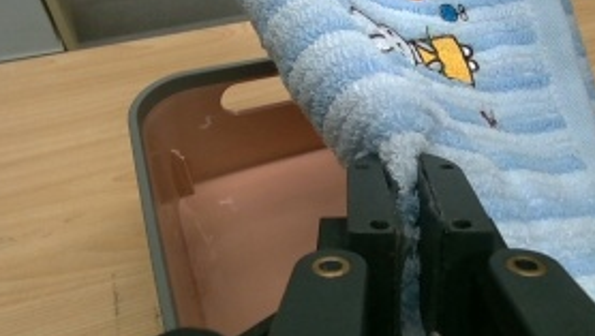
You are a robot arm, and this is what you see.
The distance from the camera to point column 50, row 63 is 0.46 metres.
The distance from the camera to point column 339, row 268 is 0.07 metres.
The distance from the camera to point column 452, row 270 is 0.08 metres.
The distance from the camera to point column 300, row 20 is 0.12 metres.
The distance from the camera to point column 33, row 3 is 1.28 metres.
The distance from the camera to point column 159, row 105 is 0.29 metres.
